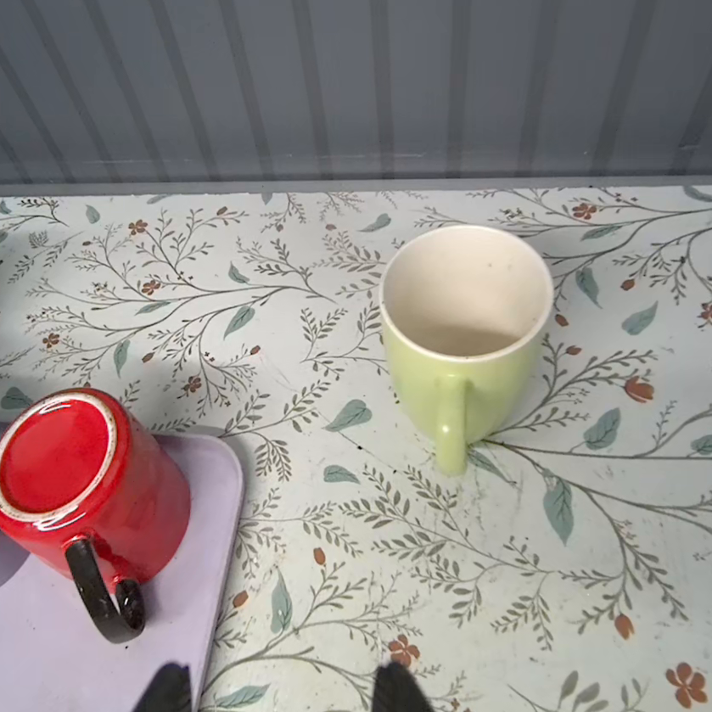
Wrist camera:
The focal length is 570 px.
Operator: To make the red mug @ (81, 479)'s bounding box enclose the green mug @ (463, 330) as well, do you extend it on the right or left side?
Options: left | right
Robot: right
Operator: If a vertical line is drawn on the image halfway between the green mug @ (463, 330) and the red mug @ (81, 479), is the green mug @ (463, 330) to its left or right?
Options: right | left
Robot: right
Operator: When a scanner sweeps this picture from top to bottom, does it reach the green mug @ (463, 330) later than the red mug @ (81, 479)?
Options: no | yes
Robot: no
